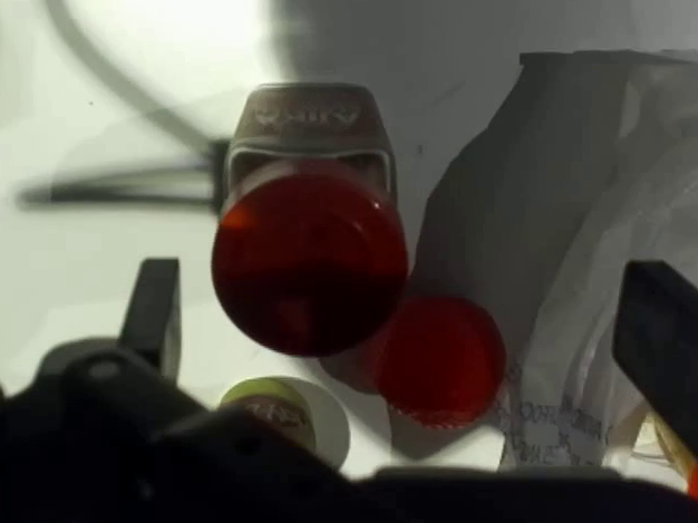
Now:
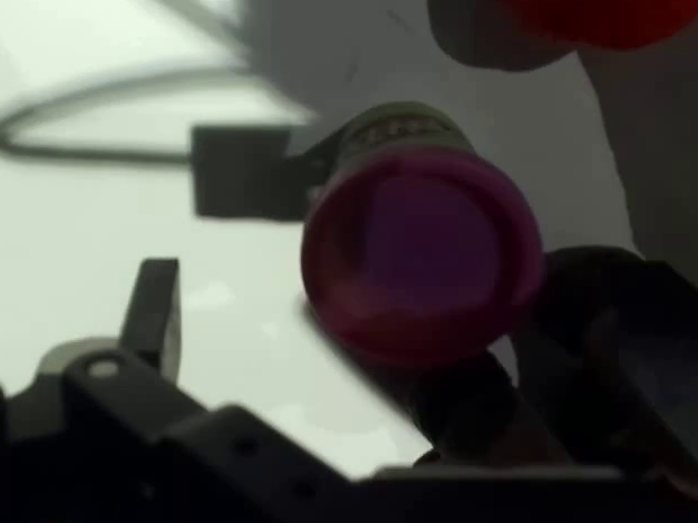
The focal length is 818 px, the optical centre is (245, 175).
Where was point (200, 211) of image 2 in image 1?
hidden
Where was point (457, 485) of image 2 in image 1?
on the gripper
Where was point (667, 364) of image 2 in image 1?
on the gripper
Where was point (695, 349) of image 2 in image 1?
on the gripper
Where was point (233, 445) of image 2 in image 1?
on the gripper
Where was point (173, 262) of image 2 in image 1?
on the gripper
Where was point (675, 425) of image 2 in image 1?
on the gripper
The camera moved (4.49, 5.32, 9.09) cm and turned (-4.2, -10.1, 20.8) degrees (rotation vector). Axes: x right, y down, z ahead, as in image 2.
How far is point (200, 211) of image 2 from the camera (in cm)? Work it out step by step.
Same point in image 1: hidden, so can't triangulate
Estimated depth ≈ 23.7 cm
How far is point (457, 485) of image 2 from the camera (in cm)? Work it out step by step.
Same point in image 1: it moves with the camera, so can't triangulate
Estimated depth ≈ 9.5 cm
